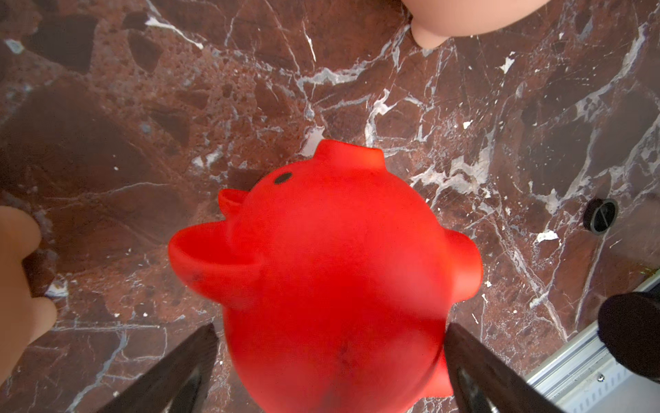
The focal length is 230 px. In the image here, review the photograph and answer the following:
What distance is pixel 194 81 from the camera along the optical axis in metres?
0.13

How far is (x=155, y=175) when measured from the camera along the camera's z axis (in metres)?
0.14

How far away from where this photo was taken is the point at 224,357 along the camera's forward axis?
17.2 cm

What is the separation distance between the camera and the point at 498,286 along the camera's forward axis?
0.22 m

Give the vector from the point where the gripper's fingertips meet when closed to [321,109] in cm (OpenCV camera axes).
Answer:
(-0.5, -10.8, 5.3)

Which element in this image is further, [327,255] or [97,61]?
[97,61]

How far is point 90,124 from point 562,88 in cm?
33.1

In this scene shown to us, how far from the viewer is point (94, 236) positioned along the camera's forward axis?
5.29 inches

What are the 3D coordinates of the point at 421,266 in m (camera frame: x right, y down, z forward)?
(0.031, 0.019, 0.078)

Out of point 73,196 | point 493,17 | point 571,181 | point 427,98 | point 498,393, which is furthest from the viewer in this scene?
point 571,181

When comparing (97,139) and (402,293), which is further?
(97,139)

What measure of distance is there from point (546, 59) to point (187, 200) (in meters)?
0.28

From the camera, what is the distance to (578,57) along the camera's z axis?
0.19 meters

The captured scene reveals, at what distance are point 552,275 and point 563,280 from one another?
21 mm

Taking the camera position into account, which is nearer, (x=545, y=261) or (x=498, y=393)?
(x=498, y=393)

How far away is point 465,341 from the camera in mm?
81

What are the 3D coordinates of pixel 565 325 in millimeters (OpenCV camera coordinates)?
(272, 129, 265)

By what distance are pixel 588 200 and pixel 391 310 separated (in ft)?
0.93

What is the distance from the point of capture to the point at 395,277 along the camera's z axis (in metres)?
0.07

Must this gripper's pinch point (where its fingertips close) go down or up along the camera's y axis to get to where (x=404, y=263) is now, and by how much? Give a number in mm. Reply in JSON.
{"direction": "up", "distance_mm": 33}

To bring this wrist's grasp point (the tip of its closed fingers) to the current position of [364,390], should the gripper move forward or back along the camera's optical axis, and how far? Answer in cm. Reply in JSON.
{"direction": "back", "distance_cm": 2.1}

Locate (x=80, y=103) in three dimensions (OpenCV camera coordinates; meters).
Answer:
(-0.129, -0.050, 0.119)

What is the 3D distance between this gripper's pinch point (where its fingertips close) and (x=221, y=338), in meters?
0.11

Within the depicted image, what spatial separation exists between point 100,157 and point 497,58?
0.869 ft

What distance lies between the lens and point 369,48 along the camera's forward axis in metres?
0.15

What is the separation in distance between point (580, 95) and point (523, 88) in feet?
0.21

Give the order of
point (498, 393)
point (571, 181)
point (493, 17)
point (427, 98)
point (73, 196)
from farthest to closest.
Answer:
point (571, 181) → point (427, 98) → point (73, 196) → point (493, 17) → point (498, 393)
